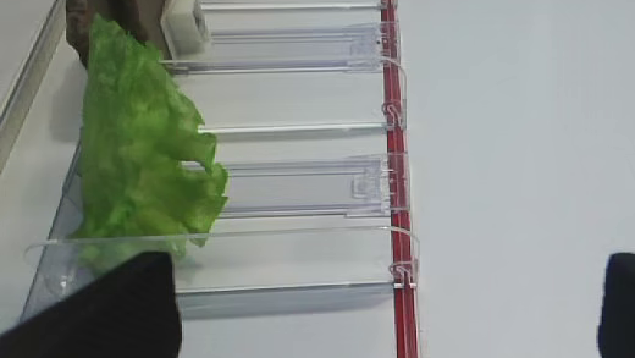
If you push the lettuce sideways from its left side, as seen from the camera, does it move away from the gripper or toward the gripper?
toward the gripper
Looking through the wrist camera, on which side of the gripper would you find the lettuce: left or right?
left
